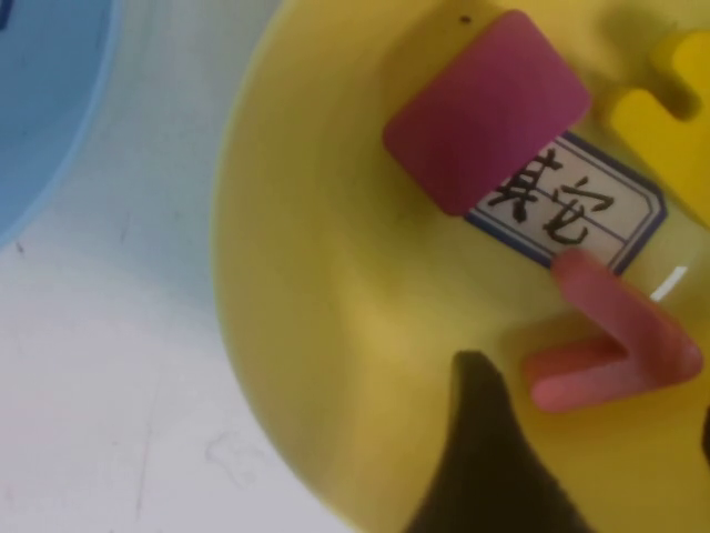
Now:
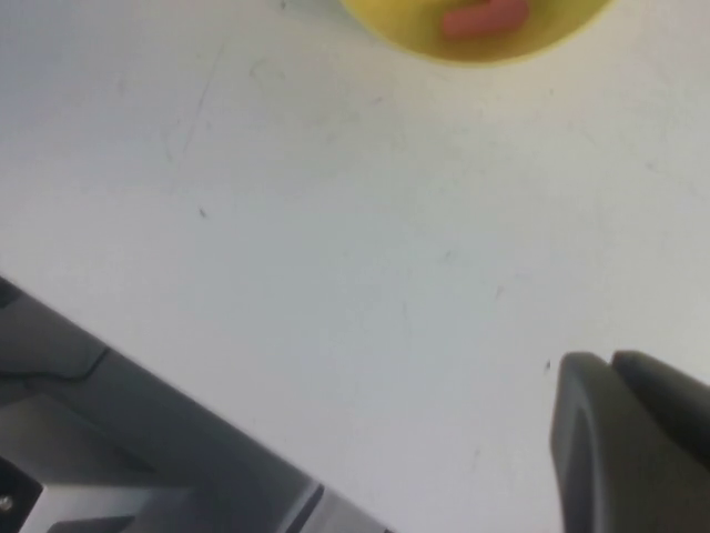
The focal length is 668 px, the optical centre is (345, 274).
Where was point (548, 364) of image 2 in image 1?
out of view
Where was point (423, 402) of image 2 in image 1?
out of view
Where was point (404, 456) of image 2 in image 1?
out of view
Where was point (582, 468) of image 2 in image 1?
on the gripper
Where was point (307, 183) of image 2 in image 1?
out of view
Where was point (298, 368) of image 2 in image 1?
out of view
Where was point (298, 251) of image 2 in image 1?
out of view
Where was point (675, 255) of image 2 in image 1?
out of view
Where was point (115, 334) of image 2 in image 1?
out of view
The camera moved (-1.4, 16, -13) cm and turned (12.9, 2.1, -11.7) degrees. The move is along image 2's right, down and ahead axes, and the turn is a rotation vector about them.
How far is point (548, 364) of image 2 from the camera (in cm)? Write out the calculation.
Same point in image 1: out of view, so can't triangulate
Depth by eye ≈ 28.2 cm
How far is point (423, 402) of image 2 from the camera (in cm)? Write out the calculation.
Same point in image 1: out of view, so can't triangulate
Depth by eye ≈ 28.9 cm
